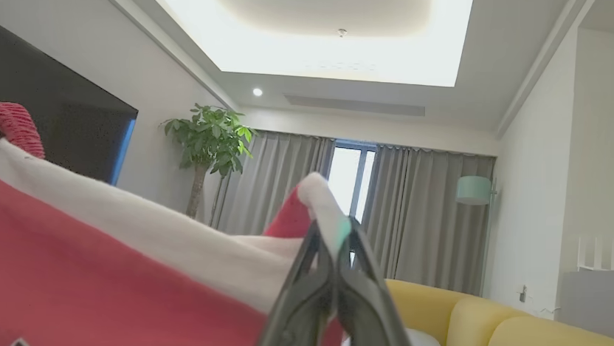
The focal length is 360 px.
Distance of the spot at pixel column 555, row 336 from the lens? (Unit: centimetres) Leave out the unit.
89.8

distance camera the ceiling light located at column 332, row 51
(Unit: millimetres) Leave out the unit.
3247

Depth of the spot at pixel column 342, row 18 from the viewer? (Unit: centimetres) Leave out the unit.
280.0

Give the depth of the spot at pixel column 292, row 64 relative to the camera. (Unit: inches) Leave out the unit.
139.7

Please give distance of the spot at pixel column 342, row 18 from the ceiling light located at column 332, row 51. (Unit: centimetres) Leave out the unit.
46.1

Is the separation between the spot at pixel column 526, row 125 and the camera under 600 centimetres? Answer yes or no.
Yes

